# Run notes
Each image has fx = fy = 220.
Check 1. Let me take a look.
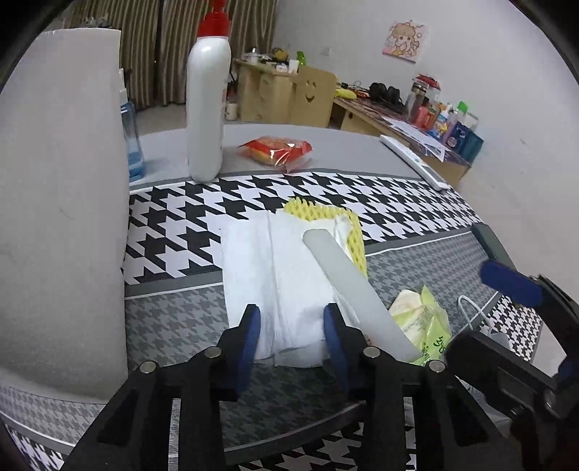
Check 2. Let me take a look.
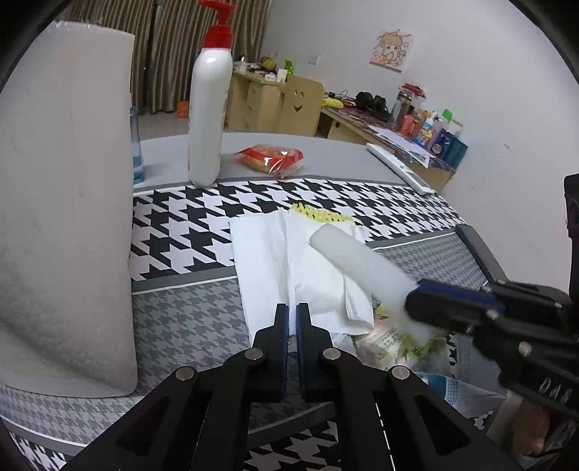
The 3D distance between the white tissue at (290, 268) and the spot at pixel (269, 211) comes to 8.5 cm.
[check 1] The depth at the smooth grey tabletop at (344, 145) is 34.9 cm.
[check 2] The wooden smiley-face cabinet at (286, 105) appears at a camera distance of 103.6 cm.
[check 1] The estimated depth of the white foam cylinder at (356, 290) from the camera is 14.5 cm.
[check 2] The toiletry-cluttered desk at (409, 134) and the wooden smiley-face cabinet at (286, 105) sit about 67.5 cm from each other.
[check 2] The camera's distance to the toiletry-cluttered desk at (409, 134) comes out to 91.0 cm.
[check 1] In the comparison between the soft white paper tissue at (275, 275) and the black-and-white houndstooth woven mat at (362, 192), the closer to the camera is the soft white paper tissue.
